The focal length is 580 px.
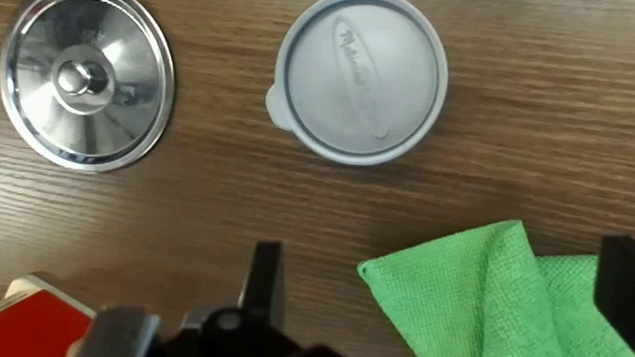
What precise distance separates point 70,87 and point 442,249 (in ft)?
0.715

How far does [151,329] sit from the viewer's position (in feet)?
0.355

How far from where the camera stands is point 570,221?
0.277 m

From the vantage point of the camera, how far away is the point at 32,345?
29.5 cm

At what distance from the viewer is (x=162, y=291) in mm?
335

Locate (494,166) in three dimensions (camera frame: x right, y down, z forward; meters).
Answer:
(0.088, -0.006, 0.281)

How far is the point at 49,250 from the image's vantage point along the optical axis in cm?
34.9

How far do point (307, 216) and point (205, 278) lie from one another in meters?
0.071

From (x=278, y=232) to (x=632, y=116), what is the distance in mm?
185

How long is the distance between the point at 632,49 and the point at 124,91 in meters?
0.254

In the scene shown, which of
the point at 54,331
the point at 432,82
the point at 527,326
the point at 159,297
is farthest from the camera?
the point at 159,297

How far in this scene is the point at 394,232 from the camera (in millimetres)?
298

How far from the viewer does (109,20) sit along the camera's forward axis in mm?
314

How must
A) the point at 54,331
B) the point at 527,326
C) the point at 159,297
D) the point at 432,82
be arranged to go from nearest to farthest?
the point at 432,82
the point at 527,326
the point at 54,331
the point at 159,297

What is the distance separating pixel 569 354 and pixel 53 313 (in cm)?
27.4

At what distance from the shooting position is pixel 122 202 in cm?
33.3

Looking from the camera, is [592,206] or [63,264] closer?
[592,206]

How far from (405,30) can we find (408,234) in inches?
4.32

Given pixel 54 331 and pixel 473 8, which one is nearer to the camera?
pixel 473 8

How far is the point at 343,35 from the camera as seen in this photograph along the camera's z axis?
0.790 ft

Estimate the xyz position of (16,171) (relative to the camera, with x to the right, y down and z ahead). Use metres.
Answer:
(-0.174, -0.004, 0.346)

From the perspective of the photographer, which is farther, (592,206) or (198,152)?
(198,152)

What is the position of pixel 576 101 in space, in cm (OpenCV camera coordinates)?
(12.2, -3.6, 26.9)
